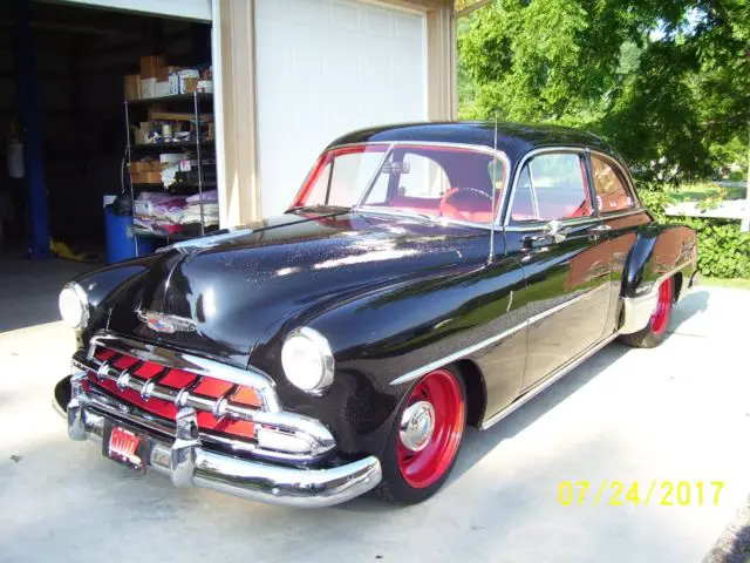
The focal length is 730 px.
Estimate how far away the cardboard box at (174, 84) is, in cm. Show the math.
Opposite edges: (173, 71), (174, 94)
Real size ≈ 24.7 cm
Apparent size = √((174 - 173)² + (94 - 71)²) = 23 px
Depth = focal length × real size / apparent size = 730 × 24.7 / 23 = 784.0 cm
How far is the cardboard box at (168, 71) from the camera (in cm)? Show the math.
Opposite edges: (159, 79), (178, 66)
Real size ≈ 26.5 cm
Apparent size = √((178 - 159)² + (79 - 66)²) = 23 px
Depth = focal length × real size / apparent size = 730 × 26.5 / 23 = 841.1 cm
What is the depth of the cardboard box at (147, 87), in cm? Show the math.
Opposite edges: (148, 77), (148, 98)
Real size ≈ 23.5 cm
Apparent size = 98 - 77 = 21 px
Depth = focal length × real size / apparent size = 730 × 23.5 / 21 = 816.9 cm
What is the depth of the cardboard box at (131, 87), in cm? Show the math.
Opposite edges: (132, 74), (132, 100)
Real size ≈ 29.7 cm
Apparent size = 100 - 74 = 26 px
Depth = focal length × real size / apparent size = 730 × 29.7 / 26 = 833.9 cm
